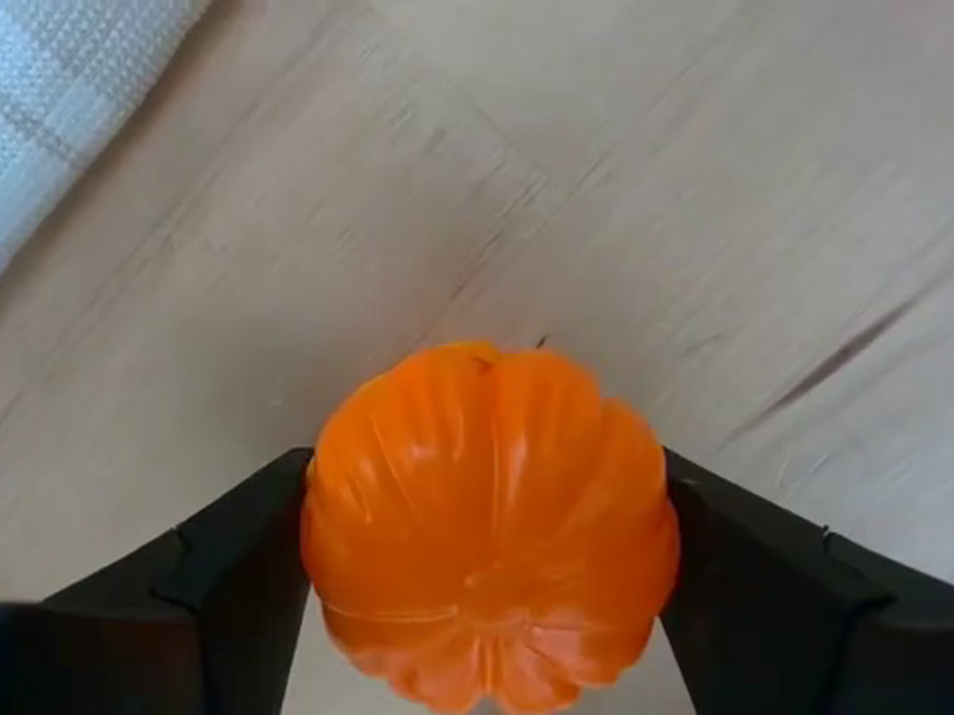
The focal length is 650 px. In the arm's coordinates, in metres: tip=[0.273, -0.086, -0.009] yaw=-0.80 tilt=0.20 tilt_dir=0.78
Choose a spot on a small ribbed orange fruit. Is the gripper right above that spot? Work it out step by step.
Small ribbed orange fruit: at (491, 521)
Going straight down, the gripper lands at: (458, 476)
Gap right in the image: about 0.000 m
Gap up in the image: about 0.007 m (as if seen from straight overhead; perspective puts the point's pixel below the landing spot)
Image right, in the arm's axes = (cos(yaw), sin(yaw)) = (cos(-0.80), sin(-0.80)) = (0.697, -0.717)
Image up, in the arm's axes = (-sin(yaw), cos(yaw)) = (0.717, 0.697)
Move = gap right * image right + gap up * image up = 0.000 * (0.697, -0.717) + 0.007 * (0.717, 0.697) = (0.005, 0.005) m
New position = tip + move = (0.273, -0.086) + (0.005, 0.005) = (0.278, -0.081) m
Distance to move = sqrt(0.005^2 + 0.005^2) = 0.007 m
Lined up (within 0.02 m)? 0.007 < 0.02, so yes
